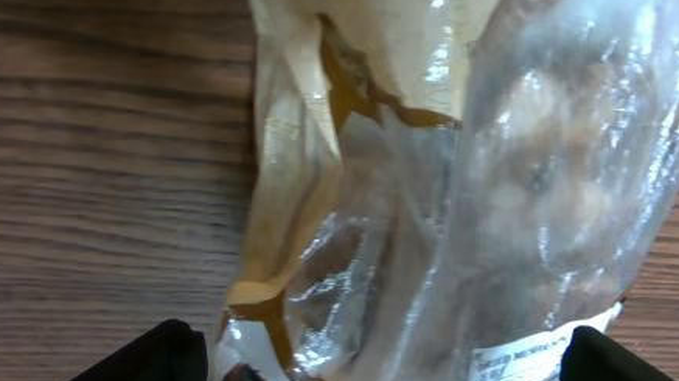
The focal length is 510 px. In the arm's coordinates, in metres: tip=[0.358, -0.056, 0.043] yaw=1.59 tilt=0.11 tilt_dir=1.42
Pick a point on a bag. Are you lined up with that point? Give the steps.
Bag: pixel (384, 327)
Spot straight below the gripper: (366, 303)
Error right in the picture ≈ 0.004 m
Error up in the picture ≈ -0.005 m
Picture right, in the arm's axes = (cos(yaw), sin(yaw)) = (cos(1.59), sin(1.59)) = (-0.019, 1.000)
Picture up, in the arm's axes = (-sin(yaw), cos(yaw)) = (-1.000, -0.019)
Move = error right × picture right + error up × picture up = 0.004 × (-0.019, 1.000) + (-0.005) × (-1.000, -0.019) = (0.005, 0.004) m
Goal = tip + move = (0.358, -0.056) + (0.005, 0.004) = (0.363, -0.052) m
Length of the move = √(0.005² + 0.004²) = 0.006 m
Lined up (within 0.02 m)? 0.006 < 0.02, so yes
